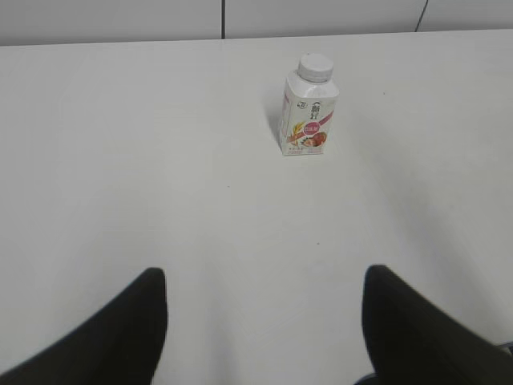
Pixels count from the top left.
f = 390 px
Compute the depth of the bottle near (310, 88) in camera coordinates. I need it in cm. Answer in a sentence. The bottle near (310, 88) appears at a camera distance of 42.1 centimetres.
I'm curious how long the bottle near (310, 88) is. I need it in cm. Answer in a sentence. Measured end to end, the bottle near (310, 88) is approximately 11.9 centimetres.
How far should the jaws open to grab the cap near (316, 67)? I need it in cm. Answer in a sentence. In reality, the cap near (316, 67) is 3.5 centimetres wide.
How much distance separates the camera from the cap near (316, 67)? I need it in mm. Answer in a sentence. Seen from the camera, the cap near (316, 67) lies at a depth of 412 millimetres.
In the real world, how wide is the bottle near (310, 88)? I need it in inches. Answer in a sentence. The breadth of the bottle near (310, 88) is about 2.2 inches.
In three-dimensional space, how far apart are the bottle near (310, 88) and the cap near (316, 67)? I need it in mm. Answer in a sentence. The direct distance between the bottle near (310, 88) and the cap near (316, 67) works out to 22 millimetres.
